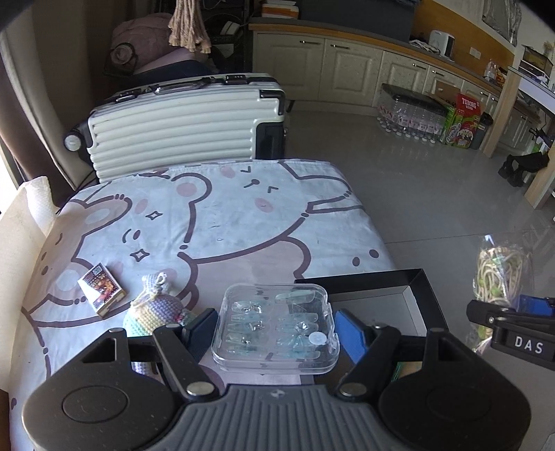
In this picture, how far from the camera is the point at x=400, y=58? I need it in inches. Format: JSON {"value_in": 41.1}
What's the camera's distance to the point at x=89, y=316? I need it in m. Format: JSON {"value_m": 0.314}
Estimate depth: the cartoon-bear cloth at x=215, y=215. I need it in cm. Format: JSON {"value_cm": 47.6}
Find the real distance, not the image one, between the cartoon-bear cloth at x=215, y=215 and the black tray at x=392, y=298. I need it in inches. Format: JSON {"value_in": 13.6}
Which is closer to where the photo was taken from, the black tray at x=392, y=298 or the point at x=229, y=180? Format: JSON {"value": "black tray at x=392, y=298"}
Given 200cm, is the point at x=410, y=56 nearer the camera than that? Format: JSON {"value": true}
